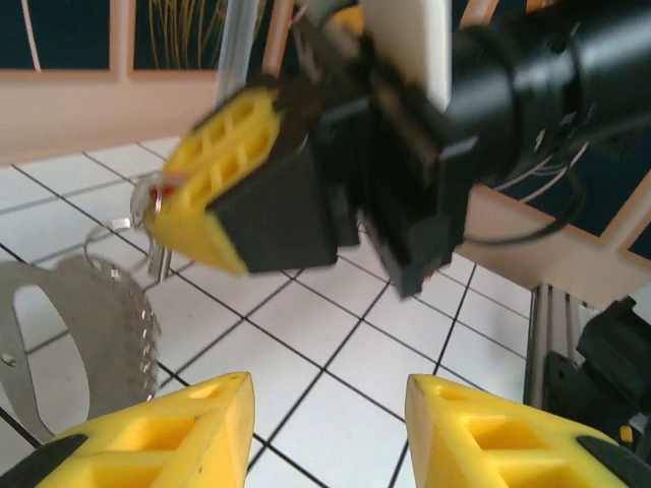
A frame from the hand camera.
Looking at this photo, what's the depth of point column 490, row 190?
Roughly 70.4 cm from the viewpoint.

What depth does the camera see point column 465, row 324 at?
Somewhere near 53.6 cm.

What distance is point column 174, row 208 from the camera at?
The depth is 13.3 cm.

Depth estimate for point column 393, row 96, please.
12.3 cm from the camera.

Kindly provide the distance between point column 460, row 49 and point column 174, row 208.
I'd say 11.0 cm.

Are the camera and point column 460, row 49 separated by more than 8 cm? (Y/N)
Y

